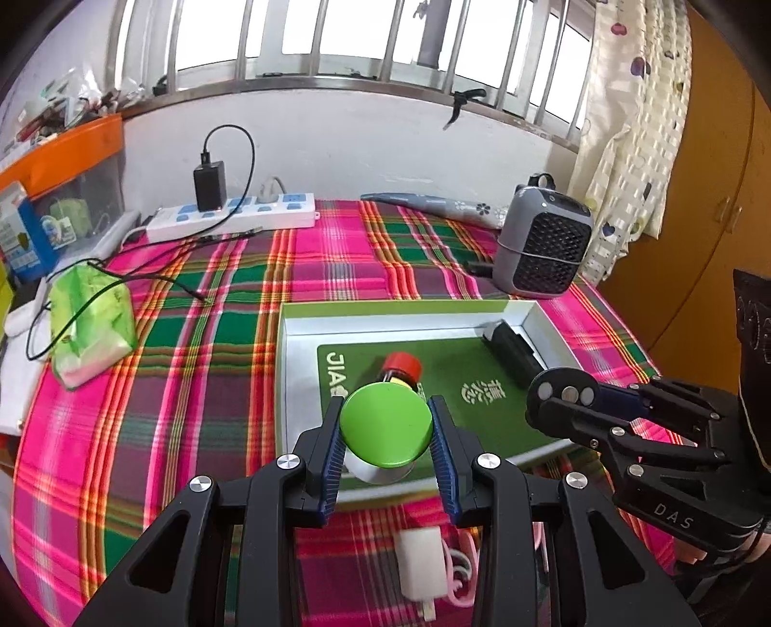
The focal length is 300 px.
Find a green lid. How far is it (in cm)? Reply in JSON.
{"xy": [386, 425], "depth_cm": 10.0}
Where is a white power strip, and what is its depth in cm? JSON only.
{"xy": [235, 221], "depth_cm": 34.0}
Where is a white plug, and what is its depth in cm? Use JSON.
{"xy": [422, 565], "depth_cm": 10.8}
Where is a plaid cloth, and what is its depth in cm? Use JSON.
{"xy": [193, 362], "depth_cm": 20.2}
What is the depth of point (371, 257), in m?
0.346
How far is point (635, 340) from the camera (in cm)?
32.0
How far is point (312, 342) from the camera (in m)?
0.235
